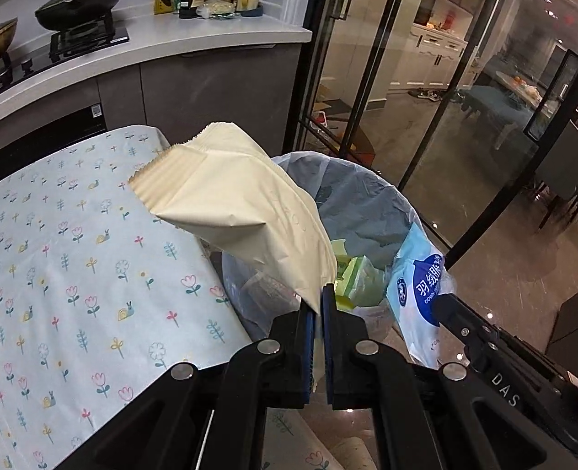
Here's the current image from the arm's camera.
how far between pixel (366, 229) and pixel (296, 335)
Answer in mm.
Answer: 387
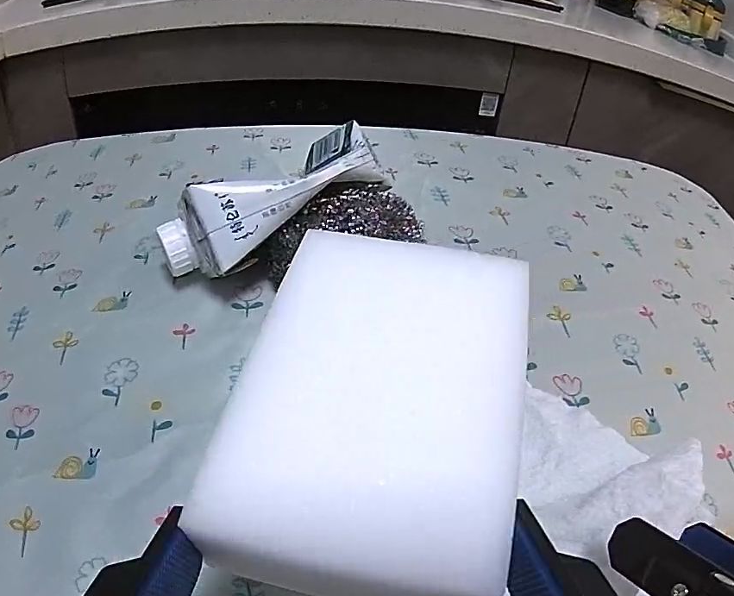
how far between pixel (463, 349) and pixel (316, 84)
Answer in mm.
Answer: 608
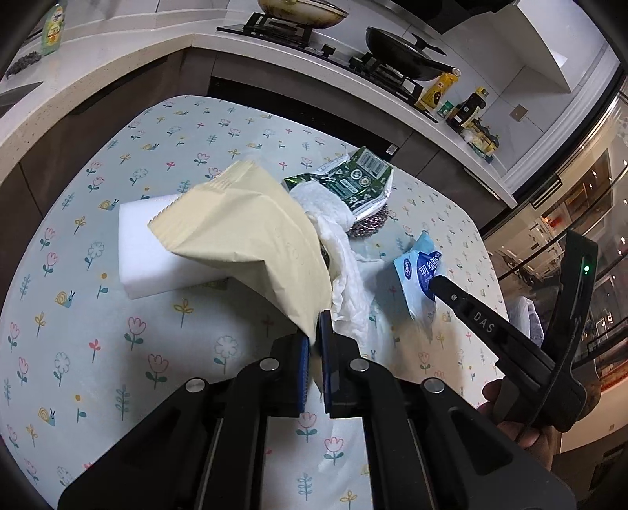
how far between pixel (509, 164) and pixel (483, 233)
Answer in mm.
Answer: 373
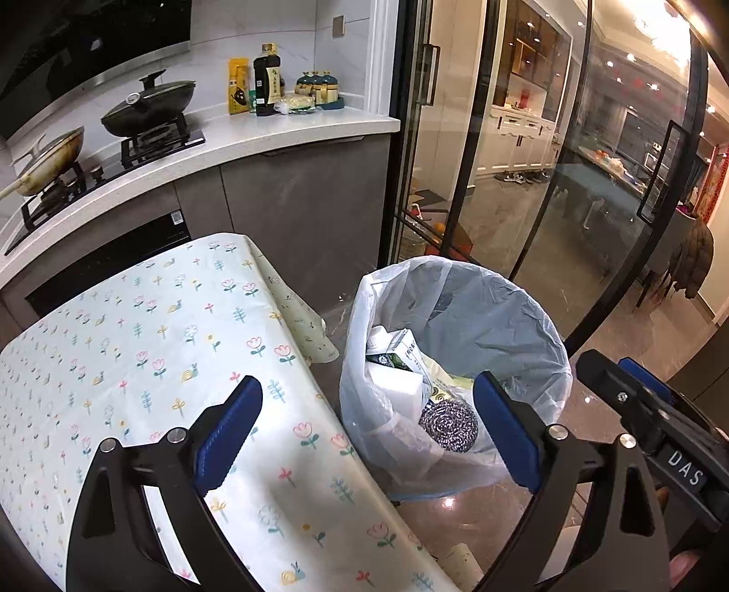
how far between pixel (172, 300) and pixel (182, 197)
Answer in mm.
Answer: 402
